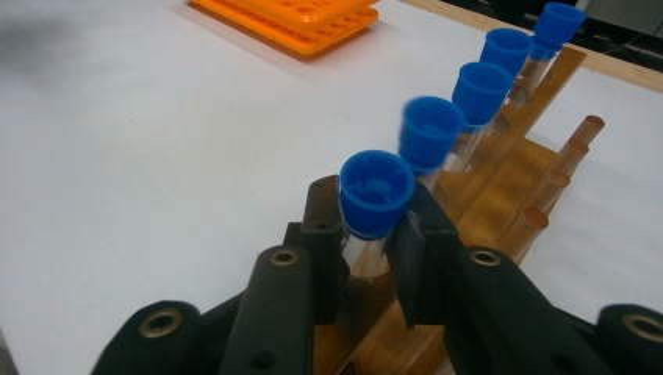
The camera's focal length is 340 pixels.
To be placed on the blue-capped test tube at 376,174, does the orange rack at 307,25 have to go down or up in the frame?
down

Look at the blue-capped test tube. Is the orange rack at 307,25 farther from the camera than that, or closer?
farther

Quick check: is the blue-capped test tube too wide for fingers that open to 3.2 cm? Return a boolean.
false

